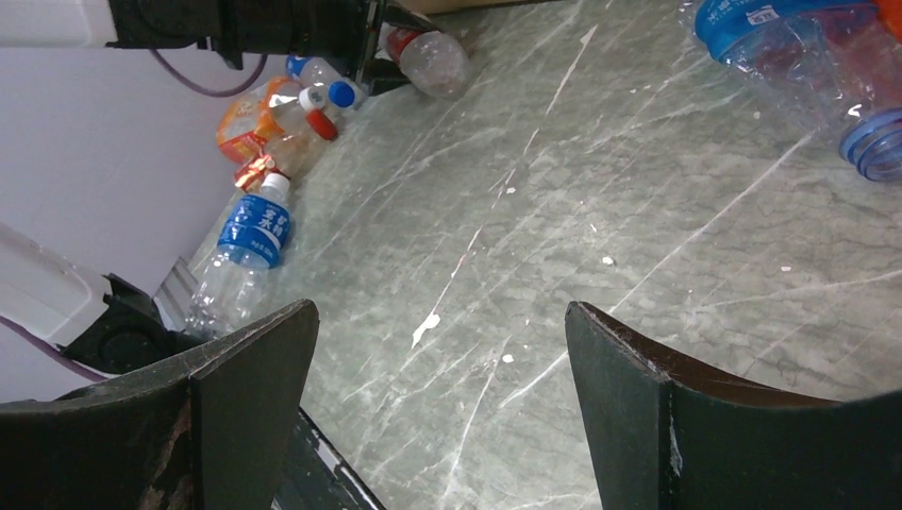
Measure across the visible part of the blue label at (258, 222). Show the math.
True size ~ 6.4 cm
Edge pixels: (248, 249), (268, 199)
Size in pixels = sqrt((268 - 248)**2 + (249 - 199)**2) = 54 px
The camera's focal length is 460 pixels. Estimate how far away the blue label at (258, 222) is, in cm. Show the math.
Depth = focal length * true size / size in pixels = 460 * 6.4 / 54 = 54.5 cm
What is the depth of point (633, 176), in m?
0.325
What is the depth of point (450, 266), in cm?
38.9
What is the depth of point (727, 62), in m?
0.274
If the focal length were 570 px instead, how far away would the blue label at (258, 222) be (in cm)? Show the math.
Depth = focal length * true size / size in pixels = 570 * 6.4 / 54 = 67.6 cm
